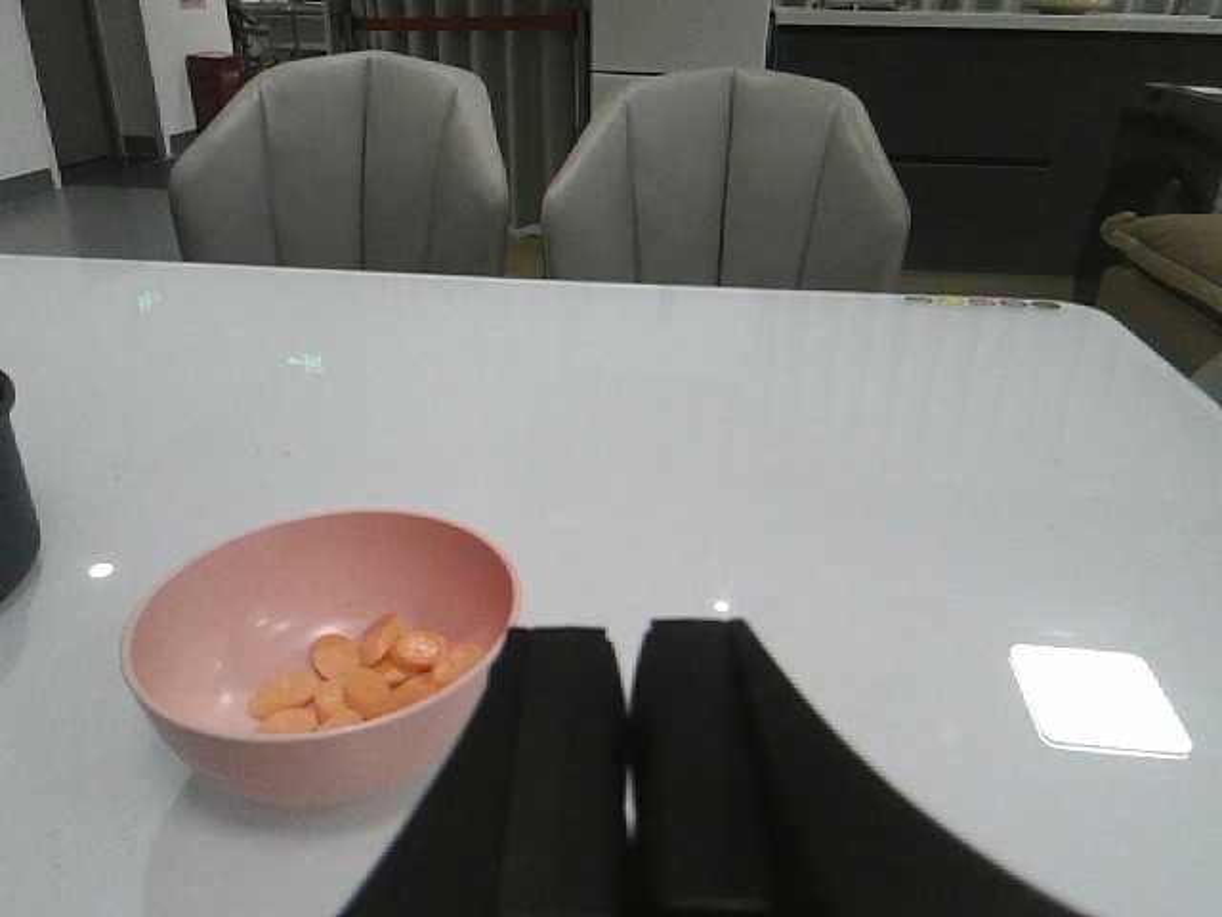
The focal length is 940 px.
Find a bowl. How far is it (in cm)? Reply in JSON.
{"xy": [235, 619], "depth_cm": 36.9}
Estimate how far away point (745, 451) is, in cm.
58.0
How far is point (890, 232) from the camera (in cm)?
113.9
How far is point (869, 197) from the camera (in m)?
1.156
